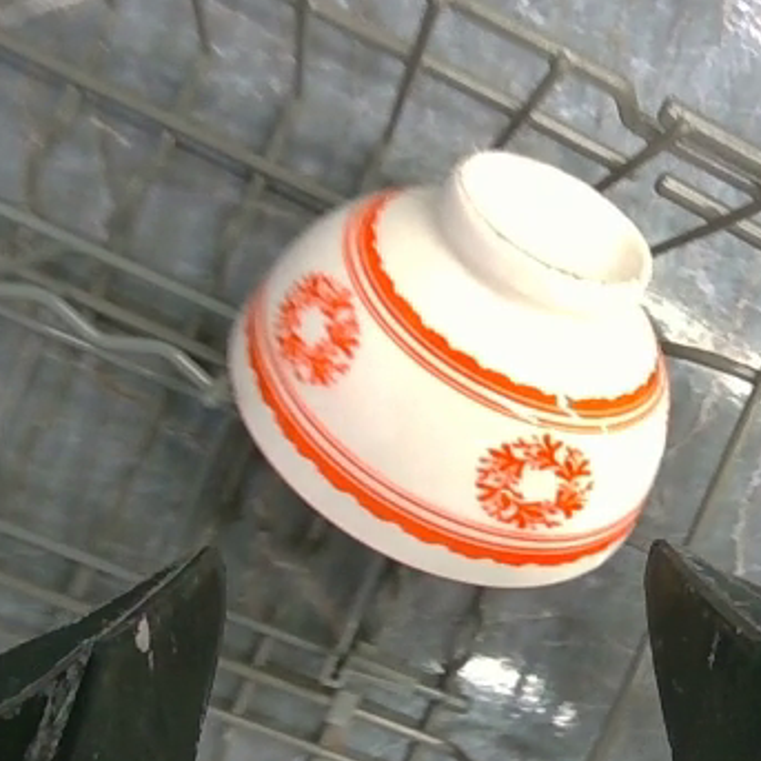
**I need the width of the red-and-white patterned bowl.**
10 cm

